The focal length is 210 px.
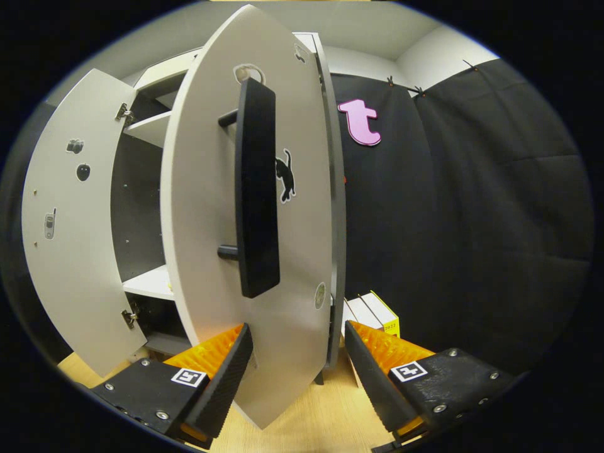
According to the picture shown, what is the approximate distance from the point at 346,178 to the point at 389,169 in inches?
8.20

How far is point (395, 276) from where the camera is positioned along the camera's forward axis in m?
0.807

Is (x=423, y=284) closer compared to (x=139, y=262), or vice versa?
(x=139, y=262)

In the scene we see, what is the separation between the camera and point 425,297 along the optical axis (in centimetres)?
78.3

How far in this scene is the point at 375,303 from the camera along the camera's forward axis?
429 millimetres

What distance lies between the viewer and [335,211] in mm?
307

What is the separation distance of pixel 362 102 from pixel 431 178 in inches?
21.18

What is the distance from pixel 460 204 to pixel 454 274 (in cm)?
36.2

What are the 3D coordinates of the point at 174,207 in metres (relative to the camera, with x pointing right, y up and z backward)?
(-0.074, 0.013, -0.100)

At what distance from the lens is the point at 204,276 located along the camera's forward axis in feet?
0.387

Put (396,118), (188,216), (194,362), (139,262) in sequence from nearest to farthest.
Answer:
(194,362), (188,216), (139,262), (396,118)

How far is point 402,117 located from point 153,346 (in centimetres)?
142.8

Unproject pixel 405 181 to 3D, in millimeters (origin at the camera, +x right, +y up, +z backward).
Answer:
(464, 229, -787)

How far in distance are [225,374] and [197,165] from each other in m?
0.144

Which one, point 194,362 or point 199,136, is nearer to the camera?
point 194,362

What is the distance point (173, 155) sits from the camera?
95 millimetres

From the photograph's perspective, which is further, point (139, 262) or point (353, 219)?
point (353, 219)

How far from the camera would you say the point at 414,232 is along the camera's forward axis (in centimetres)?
79.1

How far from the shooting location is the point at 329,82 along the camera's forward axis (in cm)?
29.9

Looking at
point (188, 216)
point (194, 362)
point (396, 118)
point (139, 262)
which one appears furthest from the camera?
point (396, 118)

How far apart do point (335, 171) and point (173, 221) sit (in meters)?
0.256

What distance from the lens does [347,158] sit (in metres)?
0.795

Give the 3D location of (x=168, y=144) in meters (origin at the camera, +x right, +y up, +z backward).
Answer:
(-0.082, 0.060, -0.095)
